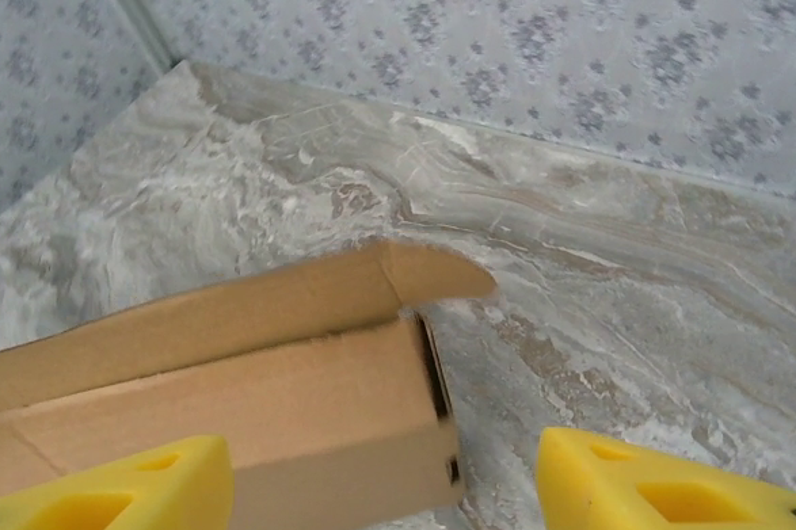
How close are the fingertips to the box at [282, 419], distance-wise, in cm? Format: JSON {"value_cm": 13.3}
